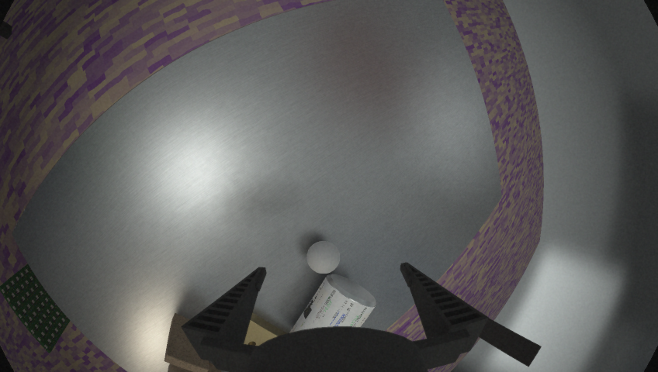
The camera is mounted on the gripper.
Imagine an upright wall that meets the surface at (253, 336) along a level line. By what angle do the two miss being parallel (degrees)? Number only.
90

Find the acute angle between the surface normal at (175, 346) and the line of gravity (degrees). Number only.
90

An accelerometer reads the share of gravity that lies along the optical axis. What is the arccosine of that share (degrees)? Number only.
26

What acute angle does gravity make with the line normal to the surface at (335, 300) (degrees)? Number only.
58

